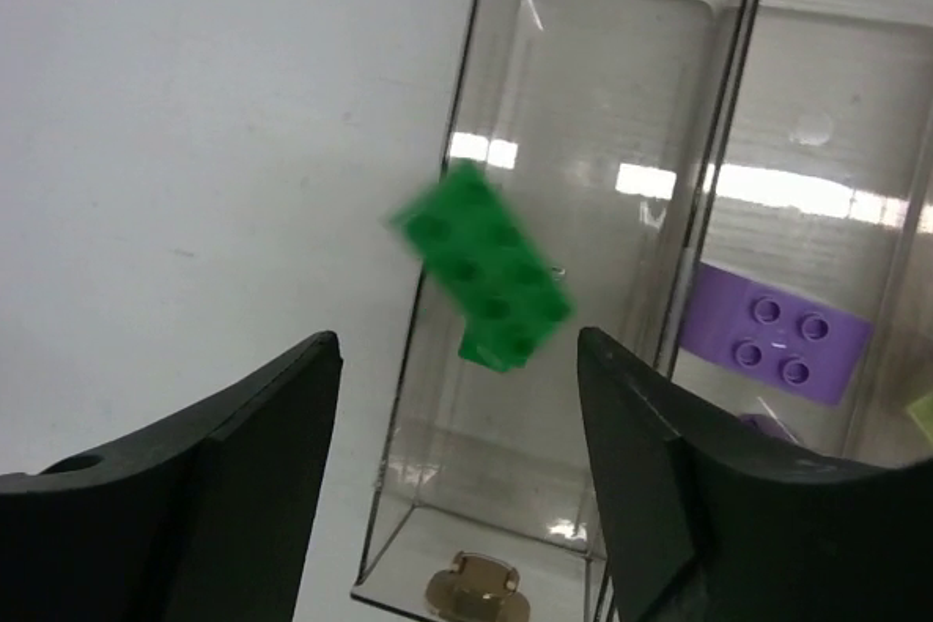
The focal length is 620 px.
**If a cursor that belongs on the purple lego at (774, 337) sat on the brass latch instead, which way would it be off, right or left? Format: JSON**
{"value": "left"}

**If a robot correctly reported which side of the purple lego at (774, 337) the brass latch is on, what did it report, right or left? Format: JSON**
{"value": "left"}

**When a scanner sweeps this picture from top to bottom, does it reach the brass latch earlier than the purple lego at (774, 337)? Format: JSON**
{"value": "no"}

